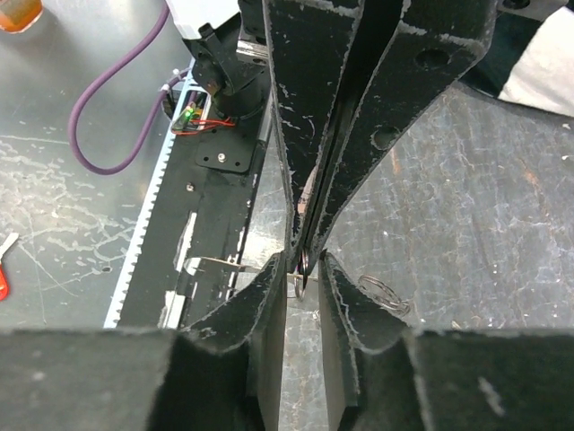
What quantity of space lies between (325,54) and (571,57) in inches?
17.77

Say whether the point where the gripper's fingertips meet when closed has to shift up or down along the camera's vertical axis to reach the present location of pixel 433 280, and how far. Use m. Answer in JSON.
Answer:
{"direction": "down", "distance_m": 0.057}

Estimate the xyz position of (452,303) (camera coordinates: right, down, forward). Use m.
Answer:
(0.185, 0.098, 0.423)

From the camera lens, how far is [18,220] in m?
0.476

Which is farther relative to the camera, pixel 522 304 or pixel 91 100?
pixel 91 100

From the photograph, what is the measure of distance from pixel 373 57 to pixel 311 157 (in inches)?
1.53

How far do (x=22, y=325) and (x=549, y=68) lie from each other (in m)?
0.656

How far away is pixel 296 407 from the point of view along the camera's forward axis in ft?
1.304

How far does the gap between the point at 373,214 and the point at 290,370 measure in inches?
7.88

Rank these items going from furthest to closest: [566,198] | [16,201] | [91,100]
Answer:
1. [91,100]
2. [16,201]
3. [566,198]

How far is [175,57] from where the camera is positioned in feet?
1.790

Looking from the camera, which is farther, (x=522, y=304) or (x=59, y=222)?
(x=59, y=222)

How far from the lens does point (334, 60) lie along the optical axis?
95 mm

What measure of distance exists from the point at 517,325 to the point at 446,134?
0.244 metres

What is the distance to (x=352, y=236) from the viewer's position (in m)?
0.453

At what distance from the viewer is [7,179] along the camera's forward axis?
0.495 meters

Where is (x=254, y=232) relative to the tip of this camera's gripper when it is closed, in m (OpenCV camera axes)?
(-0.044, 0.002, 0.311)

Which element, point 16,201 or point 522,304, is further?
point 16,201

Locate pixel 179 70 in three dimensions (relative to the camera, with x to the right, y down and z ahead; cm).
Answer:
(-14.6, -19.8, 53.7)

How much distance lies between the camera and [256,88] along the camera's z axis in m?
0.472

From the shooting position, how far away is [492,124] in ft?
1.614

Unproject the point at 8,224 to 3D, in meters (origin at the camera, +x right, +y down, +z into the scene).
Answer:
(-0.331, 0.010, 0.475)

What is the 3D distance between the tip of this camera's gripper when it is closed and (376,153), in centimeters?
5.1

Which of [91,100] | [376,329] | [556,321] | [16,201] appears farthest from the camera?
[91,100]

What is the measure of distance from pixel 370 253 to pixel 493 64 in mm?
280

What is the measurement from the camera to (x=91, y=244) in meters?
0.462

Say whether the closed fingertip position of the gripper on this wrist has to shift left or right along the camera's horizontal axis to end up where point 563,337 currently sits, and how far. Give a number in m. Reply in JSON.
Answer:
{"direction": "right", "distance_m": 0.018}
